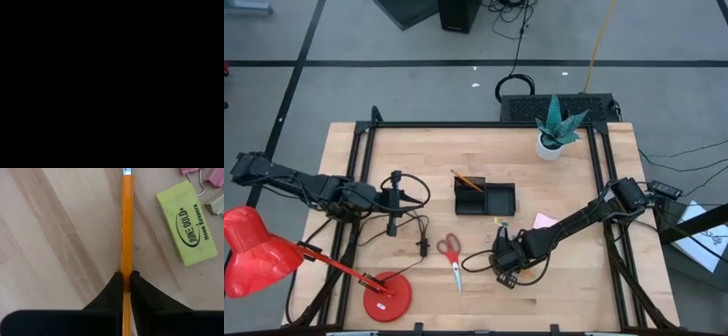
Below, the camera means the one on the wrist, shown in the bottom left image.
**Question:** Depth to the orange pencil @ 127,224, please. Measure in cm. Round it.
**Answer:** 9 centimetres

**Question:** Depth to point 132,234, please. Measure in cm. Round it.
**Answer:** 9 centimetres

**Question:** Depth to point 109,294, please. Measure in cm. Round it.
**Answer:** 7 centimetres

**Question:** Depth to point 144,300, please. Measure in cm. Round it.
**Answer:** 7 centimetres

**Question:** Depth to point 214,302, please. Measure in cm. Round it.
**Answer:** 11 centimetres

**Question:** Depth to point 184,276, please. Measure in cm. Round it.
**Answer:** 11 centimetres

